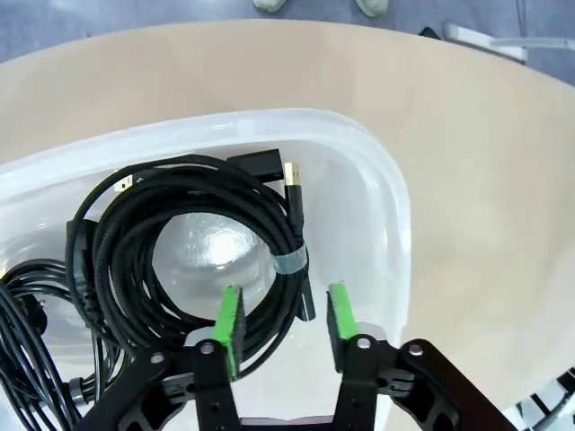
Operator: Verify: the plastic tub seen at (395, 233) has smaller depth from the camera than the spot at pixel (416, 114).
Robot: Yes
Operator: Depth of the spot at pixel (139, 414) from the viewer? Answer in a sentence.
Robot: Along the camera's viewing axis, the spot at pixel (139, 414) is 77 millimetres out.
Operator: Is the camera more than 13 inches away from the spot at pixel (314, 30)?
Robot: No
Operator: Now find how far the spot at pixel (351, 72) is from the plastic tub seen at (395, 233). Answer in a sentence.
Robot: As the crow flies, the plastic tub seen at (395, 233) to the spot at pixel (351, 72) is 136 millimetres.
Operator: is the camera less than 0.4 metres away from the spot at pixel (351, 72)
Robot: Yes
